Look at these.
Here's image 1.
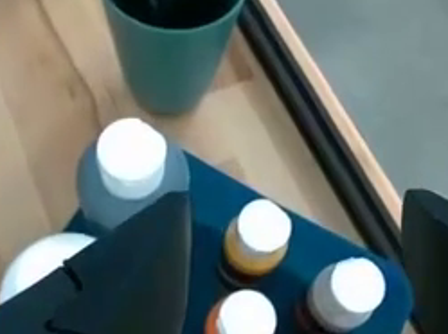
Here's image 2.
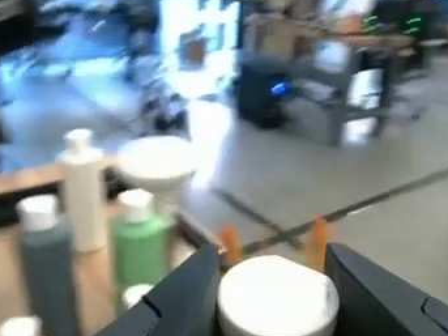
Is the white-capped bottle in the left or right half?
left
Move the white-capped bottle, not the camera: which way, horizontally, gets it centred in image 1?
left
